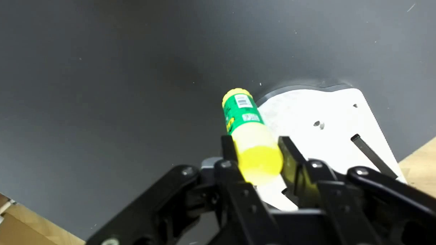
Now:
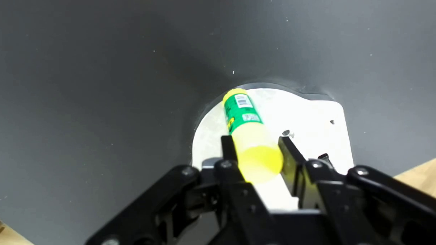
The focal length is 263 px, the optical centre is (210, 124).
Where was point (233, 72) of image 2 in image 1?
[260, 84]
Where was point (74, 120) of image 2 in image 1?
[138, 150]
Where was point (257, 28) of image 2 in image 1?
[271, 44]
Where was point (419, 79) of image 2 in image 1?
[427, 52]
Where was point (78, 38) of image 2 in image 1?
[133, 85]
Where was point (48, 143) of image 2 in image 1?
[121, 173]
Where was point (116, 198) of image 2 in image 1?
hidden
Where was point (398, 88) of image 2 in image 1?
[410, 63]
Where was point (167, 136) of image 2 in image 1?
[214, 148]
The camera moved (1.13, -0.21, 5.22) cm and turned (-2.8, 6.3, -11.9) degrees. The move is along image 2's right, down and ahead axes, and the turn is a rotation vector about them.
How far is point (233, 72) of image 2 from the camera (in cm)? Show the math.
In image 1: (260, 84)
Lens distortion: small
Corrected for the turn = (260, 84) rotated by (2.8, -6.3, 11.9) degrees = (239, 80)
Parallax in y = 80 - 72 = 8 px, too small to triangulate
Depth: about 26.7 cm
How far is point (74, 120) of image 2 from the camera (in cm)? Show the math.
In image 1: (138, 150)
Lens distortion: small
Corrected for the turn = (138, 150) rotated by (2.8, -6.3, 11.9) degrees = (104, 119)
Parallax in x = 104 - 74 = 30 px
Pixels from centre = 104 - 210 = -106 px
Depth = (focal length * move right - pixels from centre * move ahead) / parallax = (263 * 1.13 - (-106) * 5.22) / 30 = (297.19 - (-553.32)) / 30 = 850.51 / 30 = 28.4 cm
